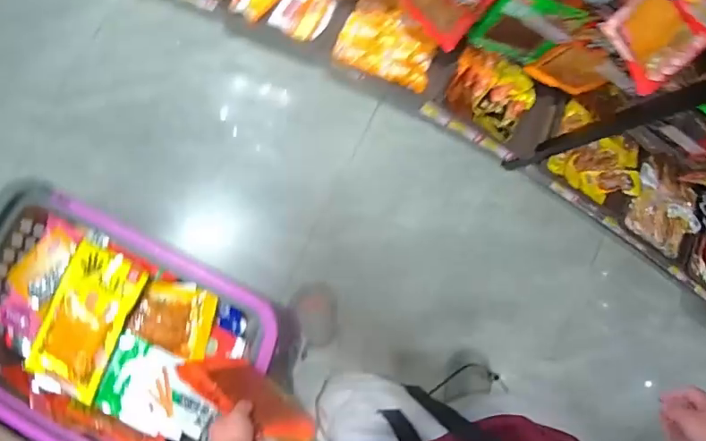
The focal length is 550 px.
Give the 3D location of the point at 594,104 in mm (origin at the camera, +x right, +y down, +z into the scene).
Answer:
(613, -299, 1280)

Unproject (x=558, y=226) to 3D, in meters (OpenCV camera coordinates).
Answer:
(0.575, 0.010, 1.467)

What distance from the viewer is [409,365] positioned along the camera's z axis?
4.422ft

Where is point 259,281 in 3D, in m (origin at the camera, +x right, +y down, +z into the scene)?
(-0.231, 0.149, 1.340)

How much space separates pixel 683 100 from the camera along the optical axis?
84.9cm

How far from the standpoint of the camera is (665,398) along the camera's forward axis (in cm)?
60.5

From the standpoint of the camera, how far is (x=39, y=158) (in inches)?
49.01

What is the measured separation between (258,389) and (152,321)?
31.7 cm

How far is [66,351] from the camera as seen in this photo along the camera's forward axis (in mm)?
926

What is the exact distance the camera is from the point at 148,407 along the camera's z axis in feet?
3.13

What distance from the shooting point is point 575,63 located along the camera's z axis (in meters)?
1.15

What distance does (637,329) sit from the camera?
145.9 cm

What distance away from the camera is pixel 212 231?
133.8cm
